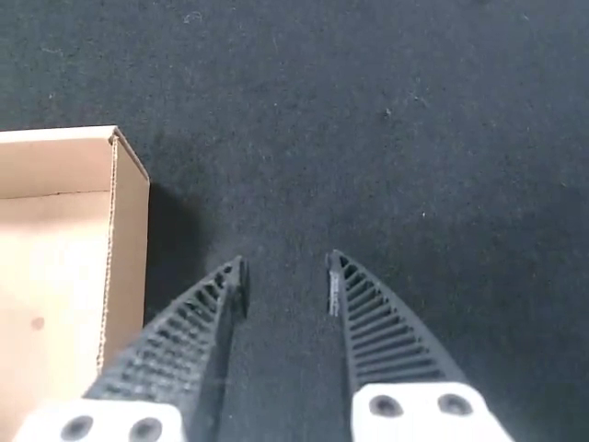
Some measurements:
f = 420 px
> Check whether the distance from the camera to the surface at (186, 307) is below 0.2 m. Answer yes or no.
yes
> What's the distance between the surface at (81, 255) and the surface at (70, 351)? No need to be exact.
Measured in 3D, the distance from the surface at (81, 255) to the surface at (70, 351) is 0.05 m.
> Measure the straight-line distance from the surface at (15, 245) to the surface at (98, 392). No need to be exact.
Straight-line distance, the surface at (15, 245) to the surface at (98, 392): 0.17 m.
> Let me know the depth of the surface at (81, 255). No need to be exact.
The camera's distance to the surface at (81, 255) comes out to 0.21 m.
